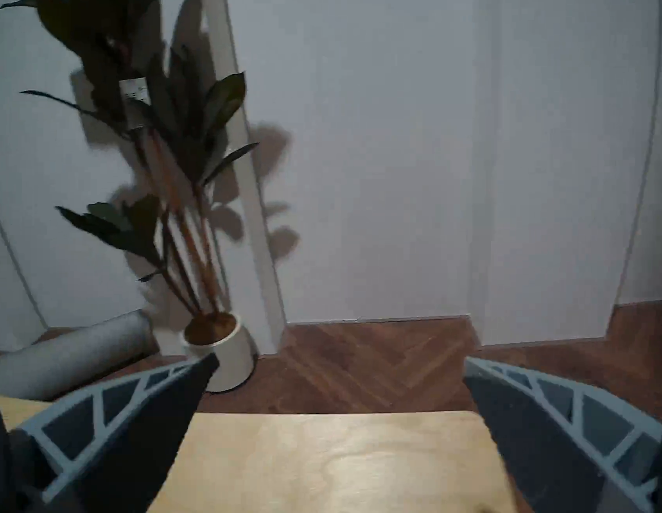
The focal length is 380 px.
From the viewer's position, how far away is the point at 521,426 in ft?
0.27

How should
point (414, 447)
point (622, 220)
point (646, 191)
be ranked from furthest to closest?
point (646, 191) → point (622, 220) → point (414, 447)

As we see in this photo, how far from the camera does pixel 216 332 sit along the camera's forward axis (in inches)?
51.60

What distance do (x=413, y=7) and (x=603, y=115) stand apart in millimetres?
656

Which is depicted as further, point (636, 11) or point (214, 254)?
point (214, 254)

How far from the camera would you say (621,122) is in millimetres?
997

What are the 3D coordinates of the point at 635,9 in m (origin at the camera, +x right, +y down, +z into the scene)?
(0.843, -0.691, 0.853)

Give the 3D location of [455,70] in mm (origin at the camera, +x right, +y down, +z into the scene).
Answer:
(396, -595, 1164)

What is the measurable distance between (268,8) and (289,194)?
620 mm

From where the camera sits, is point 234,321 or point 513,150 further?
point 234,321

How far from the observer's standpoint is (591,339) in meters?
1.33

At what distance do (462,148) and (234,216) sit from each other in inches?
31.78

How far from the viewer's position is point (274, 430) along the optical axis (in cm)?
27.7

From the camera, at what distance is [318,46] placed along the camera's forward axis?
3.867 feet

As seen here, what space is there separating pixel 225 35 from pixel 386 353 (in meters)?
1.22

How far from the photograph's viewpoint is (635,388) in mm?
1082

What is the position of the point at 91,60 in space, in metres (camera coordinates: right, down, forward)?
(-0.573, -0.466, 0.831)

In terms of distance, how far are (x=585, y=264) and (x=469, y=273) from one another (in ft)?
1.39

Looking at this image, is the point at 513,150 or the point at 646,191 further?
the point at 646,191

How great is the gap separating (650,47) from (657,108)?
343 mm

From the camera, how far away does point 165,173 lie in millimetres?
1090

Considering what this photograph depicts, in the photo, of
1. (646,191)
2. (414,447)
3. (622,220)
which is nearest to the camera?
(414,447)

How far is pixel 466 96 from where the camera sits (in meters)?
1.20
